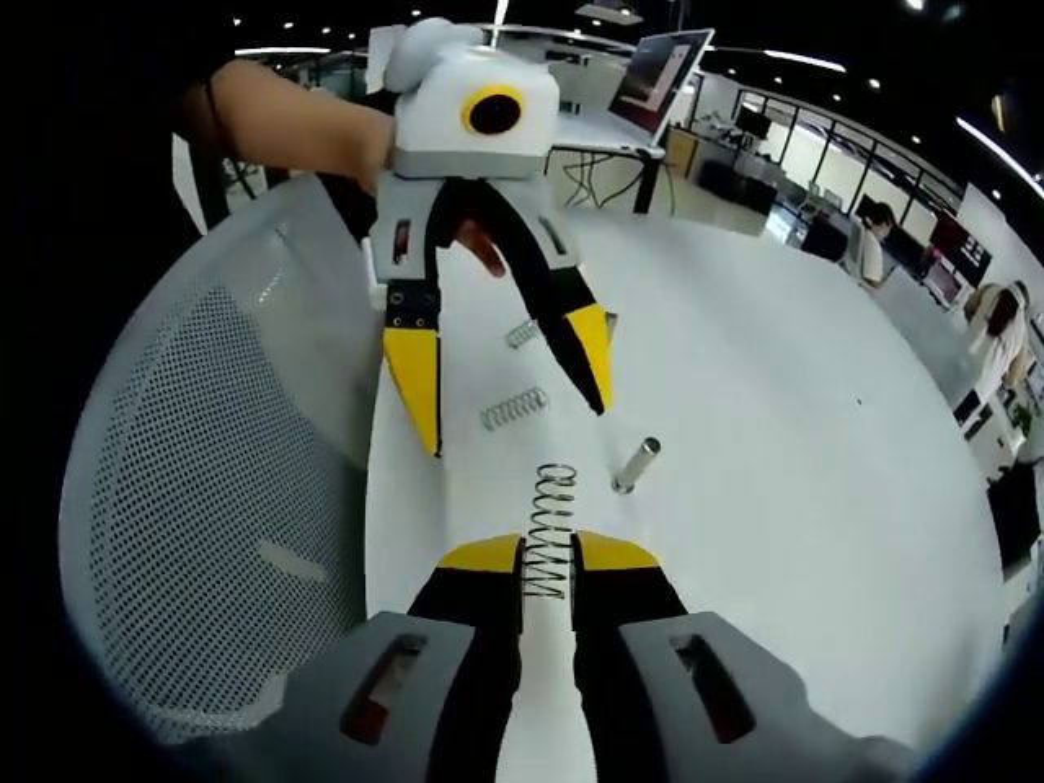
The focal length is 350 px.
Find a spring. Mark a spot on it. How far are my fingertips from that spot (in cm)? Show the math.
Where the fingertips would meet: pixel (547, 544), depth ≈ 12.5 cm
Spring: pixel (534, 398), depth ≈ 27.6 cm
Ahead = object depth - fingertip depth = 27.6 - 12.5 = 15.1 cm
Right of the fingertips ≈ -0.6 cm
Down from the fingertips ≈ -5.2 cm
Total distance = √(ahead² + right² + down²) = √(15.1² + (-0.6)² + (-5.2)²) = 16.0 cm
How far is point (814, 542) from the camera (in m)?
0.206
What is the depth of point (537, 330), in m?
0.330
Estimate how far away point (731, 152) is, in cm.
345.9
